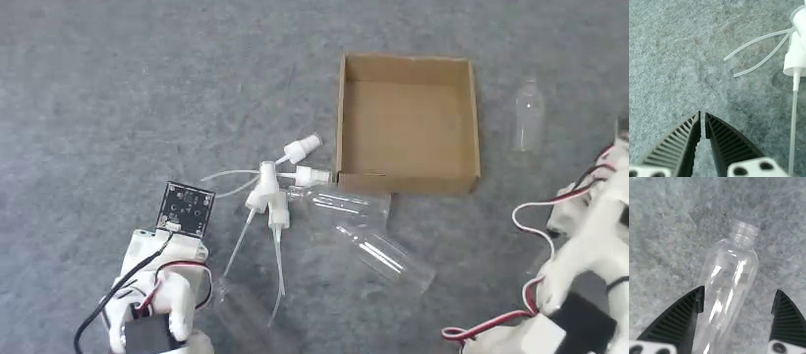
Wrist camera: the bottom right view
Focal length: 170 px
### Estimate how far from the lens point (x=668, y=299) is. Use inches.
About 6.6 in

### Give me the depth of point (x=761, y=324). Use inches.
About 6.9 in

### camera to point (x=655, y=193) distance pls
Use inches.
About 5.2 in

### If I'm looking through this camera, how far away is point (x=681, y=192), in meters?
About 0.131 m

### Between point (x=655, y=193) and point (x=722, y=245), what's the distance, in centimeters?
About 6.8 cm

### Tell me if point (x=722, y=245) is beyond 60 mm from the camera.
Yes

